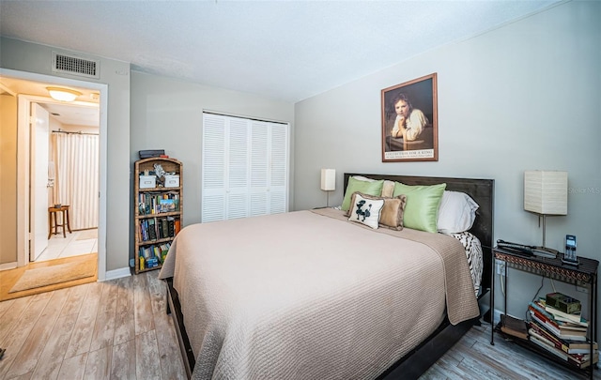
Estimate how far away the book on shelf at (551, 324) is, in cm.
153.6
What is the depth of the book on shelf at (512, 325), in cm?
180.3
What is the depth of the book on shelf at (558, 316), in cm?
161.3
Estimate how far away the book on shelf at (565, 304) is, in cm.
162.0
